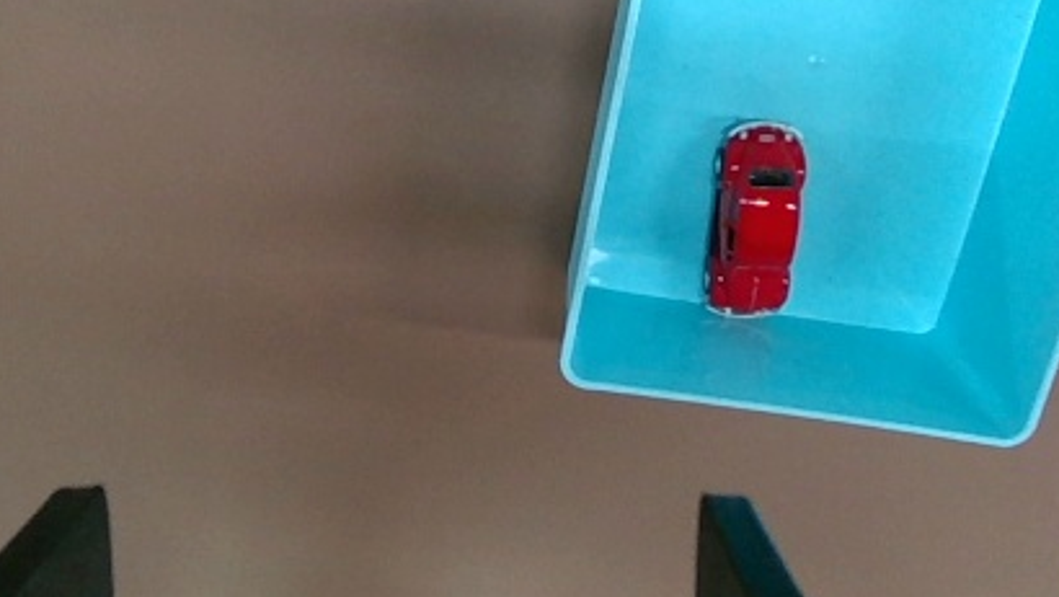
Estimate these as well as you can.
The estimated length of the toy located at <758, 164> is 4.3 inches.
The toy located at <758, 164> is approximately 1.8 inches in width.
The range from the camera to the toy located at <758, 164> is 21.1 inches.
